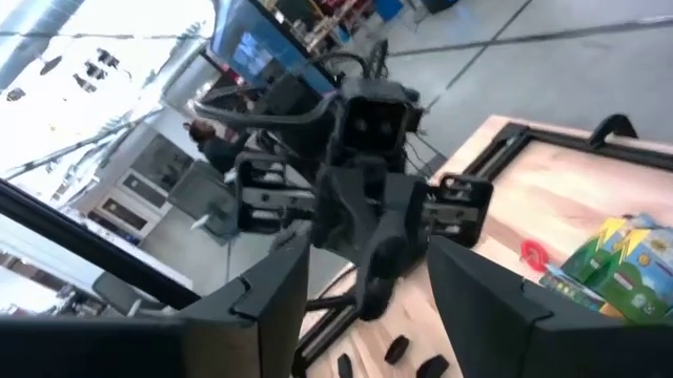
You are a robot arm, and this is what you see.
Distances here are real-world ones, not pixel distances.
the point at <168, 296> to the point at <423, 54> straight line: 4151 millimetres
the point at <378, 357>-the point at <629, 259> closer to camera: the point at <629, 259>
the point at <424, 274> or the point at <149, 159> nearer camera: the point at <424, 274>
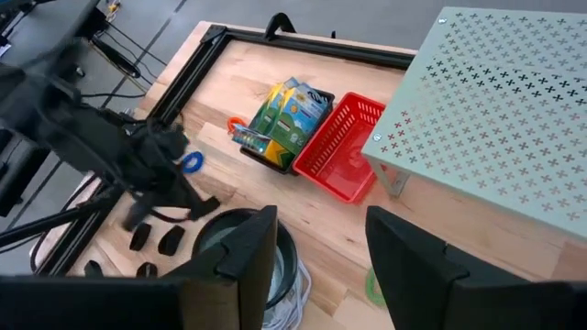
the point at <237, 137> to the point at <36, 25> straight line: 1087 millimetres
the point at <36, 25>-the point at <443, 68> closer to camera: the point at <443, 68>
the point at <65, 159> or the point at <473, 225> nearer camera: the point at <65, 159>
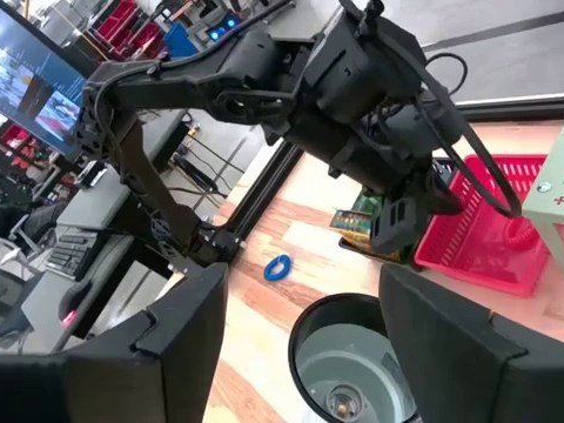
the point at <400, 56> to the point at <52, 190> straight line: 3692 millimetres
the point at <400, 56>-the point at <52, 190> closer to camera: the point at <400, 56>
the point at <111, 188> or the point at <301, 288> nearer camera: the point at <301, 288>
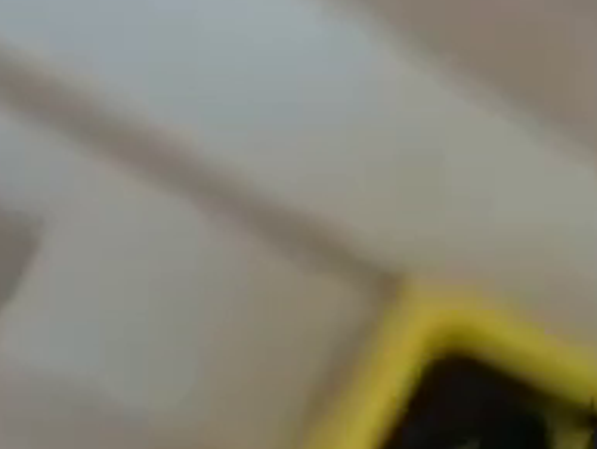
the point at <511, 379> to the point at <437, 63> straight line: 64 millimetres
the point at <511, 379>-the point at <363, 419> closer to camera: the point at <363, 419>
